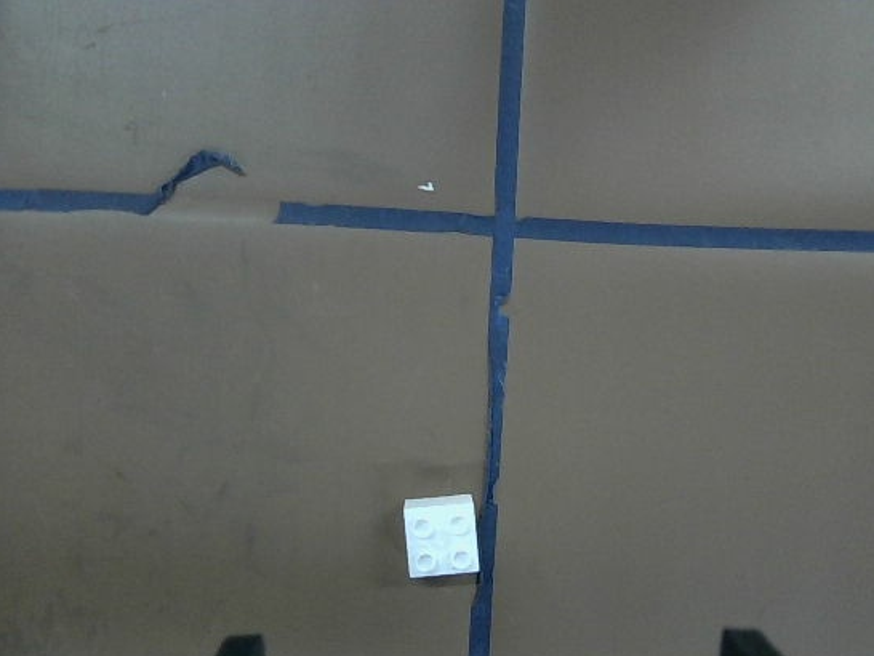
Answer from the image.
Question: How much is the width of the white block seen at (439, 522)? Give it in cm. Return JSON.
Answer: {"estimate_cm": 3.1}

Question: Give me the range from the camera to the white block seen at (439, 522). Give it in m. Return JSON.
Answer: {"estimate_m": 0.338}

